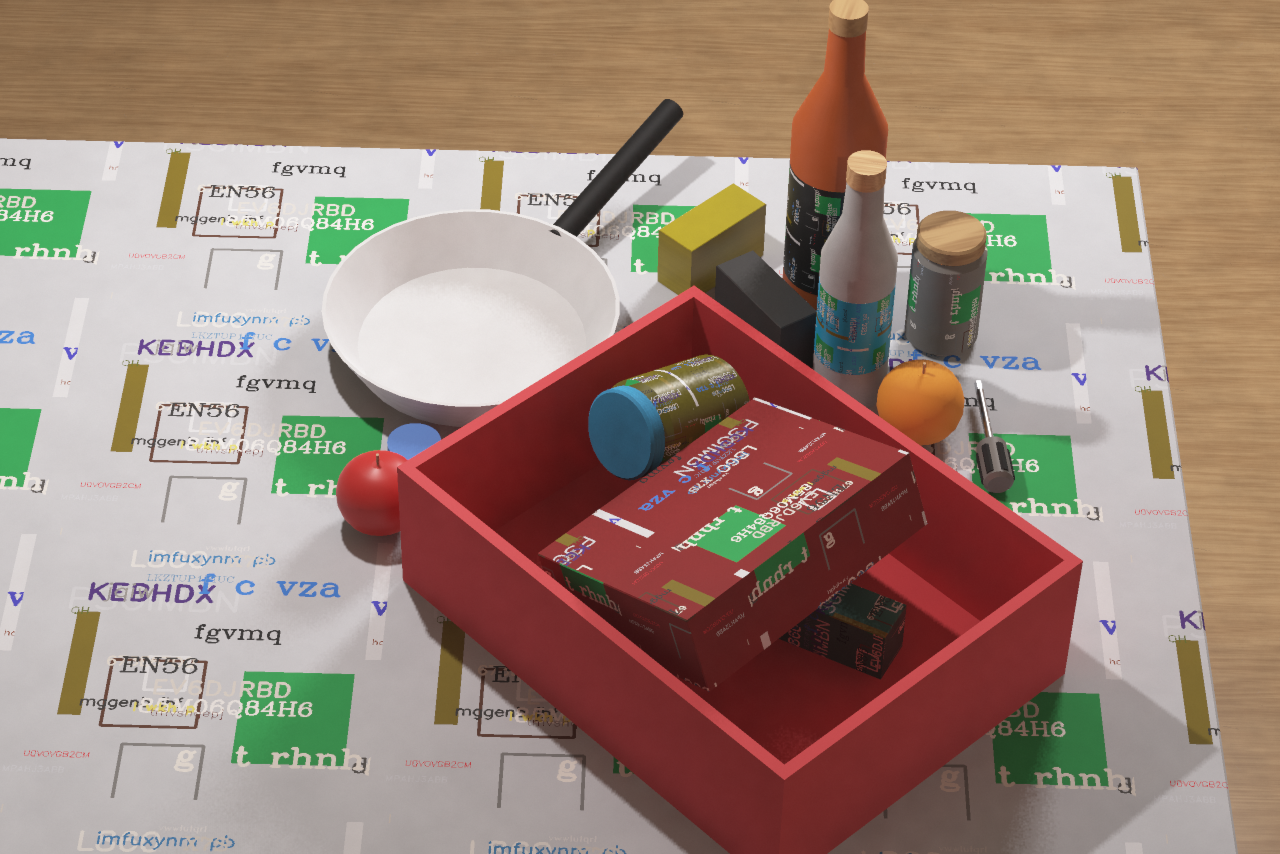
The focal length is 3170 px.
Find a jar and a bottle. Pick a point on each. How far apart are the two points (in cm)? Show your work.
Jar: at (946, 283), depth ≈ 252.3 cm
Bottle: at (857, 286), depth ≈ 244.4 cm
Difference across the image ≈ 7.7 cm
Depth difference = 252.3 − 244.4 = 7.9 cm
Total distance = √(difference across the image² + depth difference²) = √(7.7² + 7.9²) = 11.0 cm
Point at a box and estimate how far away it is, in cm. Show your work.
Pixel: (738, 538)
Edges: (615, 628), (864, 437)
Size in the image = √((864 − 615)² + (628 − 437)²) = 314 px
True size ≈ 23.0 cm
Depth = focal length × true size / size in the image = 3170 × 23.0 / 314 = 232.2 cm
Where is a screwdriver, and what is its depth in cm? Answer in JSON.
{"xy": [992, 452], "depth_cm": 246.9}
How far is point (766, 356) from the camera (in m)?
2.415
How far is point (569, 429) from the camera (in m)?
2.427
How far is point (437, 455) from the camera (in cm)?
232.2
